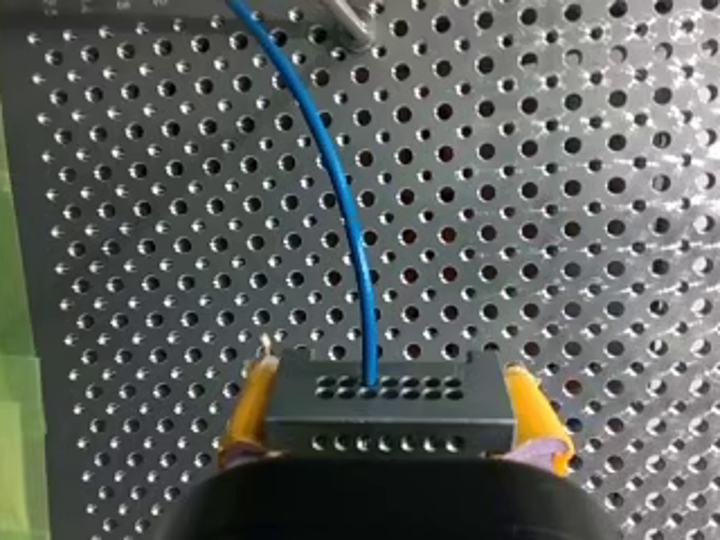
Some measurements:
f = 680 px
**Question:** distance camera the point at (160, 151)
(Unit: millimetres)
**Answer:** approximately 361 millimeters

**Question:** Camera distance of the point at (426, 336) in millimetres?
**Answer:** approximately 349 millimeters

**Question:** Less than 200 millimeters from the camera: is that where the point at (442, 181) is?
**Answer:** no

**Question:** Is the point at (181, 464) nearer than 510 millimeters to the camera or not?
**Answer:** yes

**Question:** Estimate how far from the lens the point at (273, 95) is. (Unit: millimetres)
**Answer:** approximately 344 millimeters

